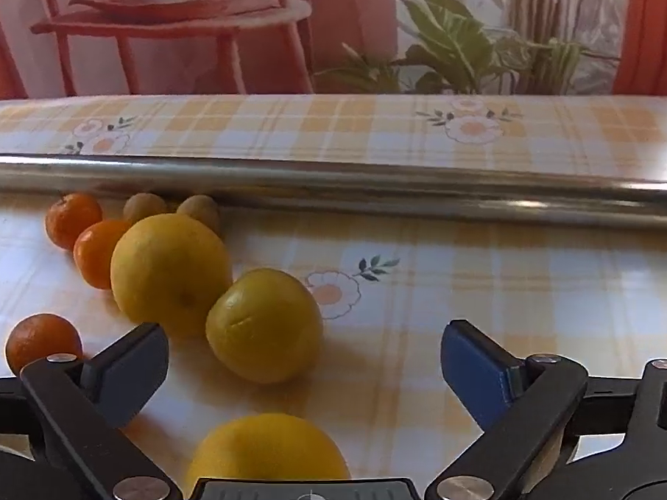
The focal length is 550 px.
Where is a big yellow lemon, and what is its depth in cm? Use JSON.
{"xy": [266, 325], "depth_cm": 20.2}
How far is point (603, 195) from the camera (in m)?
0.250
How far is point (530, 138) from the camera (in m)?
0.335
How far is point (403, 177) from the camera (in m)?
0.276
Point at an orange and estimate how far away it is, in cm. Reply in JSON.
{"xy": [94, 245], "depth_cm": 25.9}
